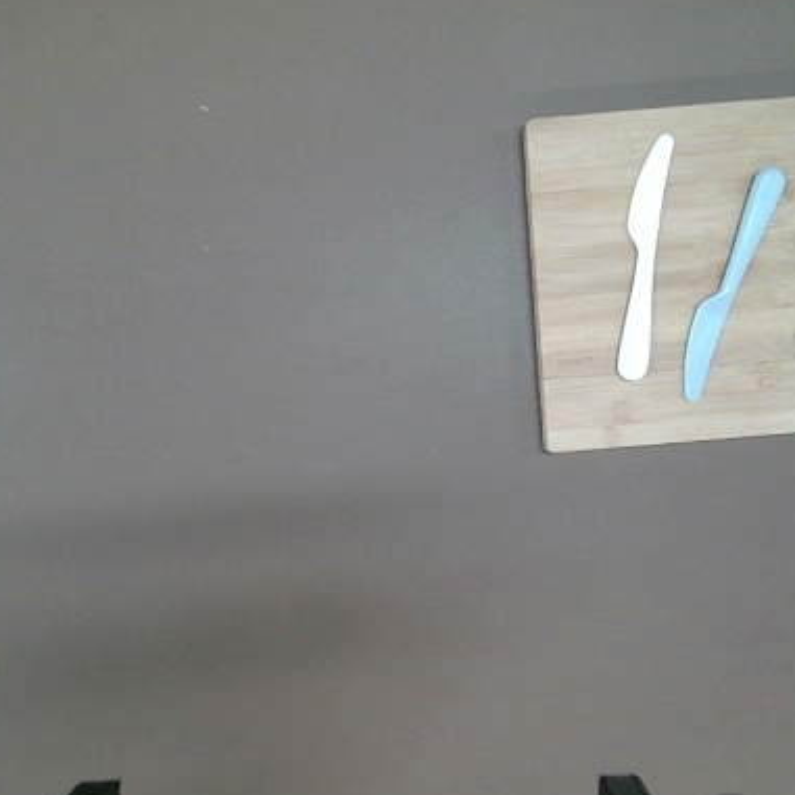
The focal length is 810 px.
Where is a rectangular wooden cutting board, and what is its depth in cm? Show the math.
Position in the image: (783, 391)
Edges: (750, 100), (778, 432)
Apparent size = sqrt((778 - 750)^2 + (432 - 100)^2) = 333 px
Physical size ≈ 24.0 cm
Distance = focal length * physical size / apparent size = 810 * 24.0 / 333 = 58.4 cm
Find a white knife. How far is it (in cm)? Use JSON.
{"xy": [645, 253], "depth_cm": 58.5}
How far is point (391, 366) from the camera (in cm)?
60.8
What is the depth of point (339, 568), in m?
0.628
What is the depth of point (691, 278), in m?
0.588
